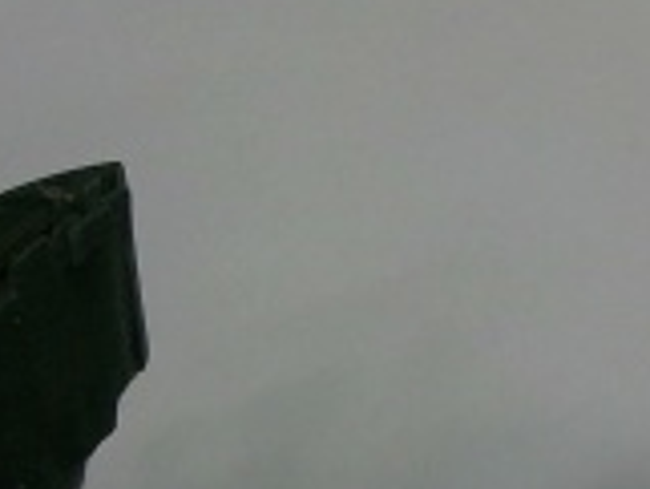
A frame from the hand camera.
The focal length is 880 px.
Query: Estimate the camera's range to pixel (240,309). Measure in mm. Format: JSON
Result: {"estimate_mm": 196}
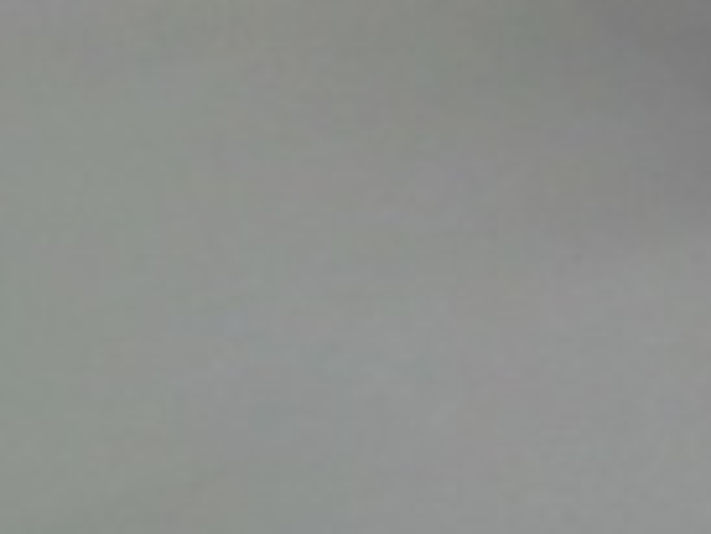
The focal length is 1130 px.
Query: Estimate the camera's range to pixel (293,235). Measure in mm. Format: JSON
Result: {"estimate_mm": 247}
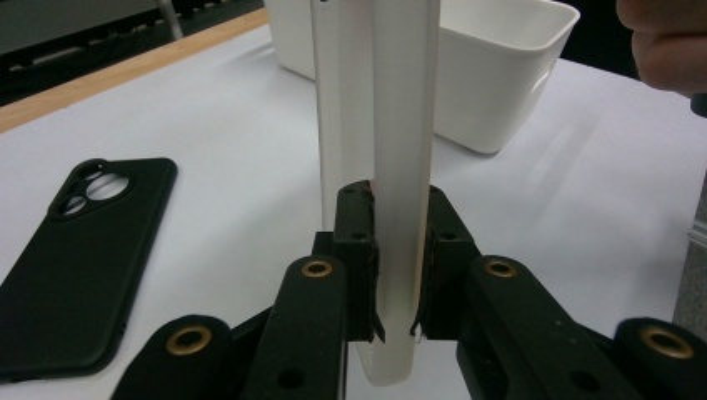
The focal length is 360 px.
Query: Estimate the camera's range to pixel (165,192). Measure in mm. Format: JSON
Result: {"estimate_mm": 266}
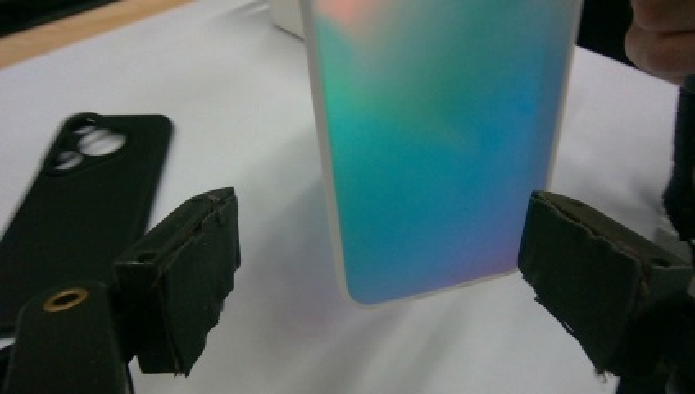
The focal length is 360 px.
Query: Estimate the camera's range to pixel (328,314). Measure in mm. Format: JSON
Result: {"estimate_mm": 199}
